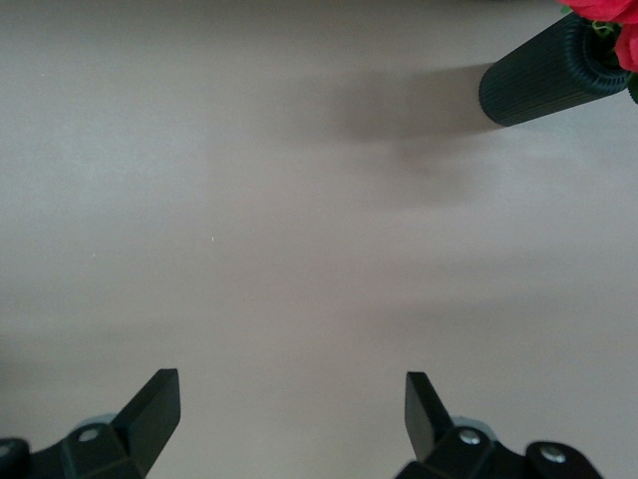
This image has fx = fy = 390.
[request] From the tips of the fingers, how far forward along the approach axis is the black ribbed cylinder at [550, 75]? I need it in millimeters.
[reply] 278
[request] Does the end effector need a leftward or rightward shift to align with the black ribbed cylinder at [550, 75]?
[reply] right
